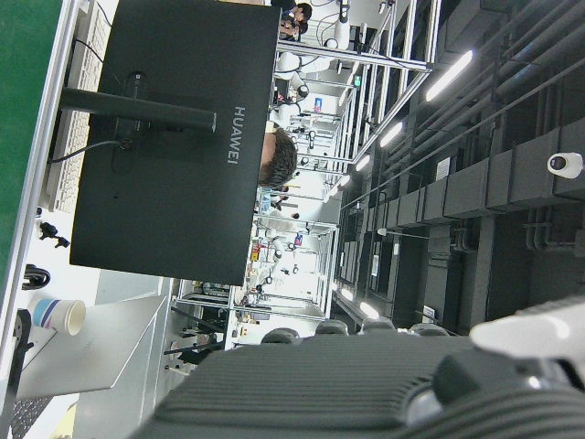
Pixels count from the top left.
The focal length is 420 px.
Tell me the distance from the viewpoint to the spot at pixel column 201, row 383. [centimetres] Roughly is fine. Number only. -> 9
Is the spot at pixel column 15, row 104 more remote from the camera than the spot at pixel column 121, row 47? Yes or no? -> no
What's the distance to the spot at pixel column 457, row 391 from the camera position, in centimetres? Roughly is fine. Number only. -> 7
